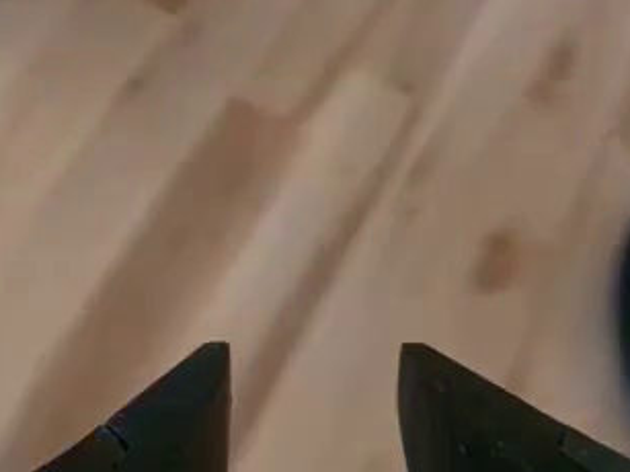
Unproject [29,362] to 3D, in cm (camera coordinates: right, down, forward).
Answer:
(-11.8, 5.2, 26.3)

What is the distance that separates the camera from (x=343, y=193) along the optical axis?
0.32m

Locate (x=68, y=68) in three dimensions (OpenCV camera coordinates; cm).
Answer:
(-11.7, -7.9, 30.8)

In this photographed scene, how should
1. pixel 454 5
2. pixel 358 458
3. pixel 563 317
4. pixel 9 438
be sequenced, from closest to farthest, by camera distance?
pixel 9 438 < pixel 358 458 < pixel 563 317 < pixel 454 5

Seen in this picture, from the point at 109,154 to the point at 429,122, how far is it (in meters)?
0.16

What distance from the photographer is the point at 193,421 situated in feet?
0.24

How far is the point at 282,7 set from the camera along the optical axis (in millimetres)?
348

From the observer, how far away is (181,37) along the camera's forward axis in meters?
0.33

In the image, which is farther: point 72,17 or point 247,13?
point 247,13

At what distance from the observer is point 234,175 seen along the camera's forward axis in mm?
312

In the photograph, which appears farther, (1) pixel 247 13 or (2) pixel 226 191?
(1) pixel 247 13

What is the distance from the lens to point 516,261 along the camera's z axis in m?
0.33

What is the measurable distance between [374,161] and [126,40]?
13.5 centimetres

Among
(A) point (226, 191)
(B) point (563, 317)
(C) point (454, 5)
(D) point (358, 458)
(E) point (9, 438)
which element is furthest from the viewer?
(C) point (454, 5)

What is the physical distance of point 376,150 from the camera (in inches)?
13.15

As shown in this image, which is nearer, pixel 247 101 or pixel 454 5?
pixel 247 101

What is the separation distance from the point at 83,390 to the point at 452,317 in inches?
6.65

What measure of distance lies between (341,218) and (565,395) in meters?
0.13

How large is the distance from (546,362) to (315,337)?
0.11 m

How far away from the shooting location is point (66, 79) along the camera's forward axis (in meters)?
0.31

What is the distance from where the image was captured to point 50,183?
28.9 centimetres

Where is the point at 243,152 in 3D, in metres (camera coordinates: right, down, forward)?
(-0.035, -0.039, 0.316)

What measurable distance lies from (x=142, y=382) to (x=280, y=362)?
0.06 m
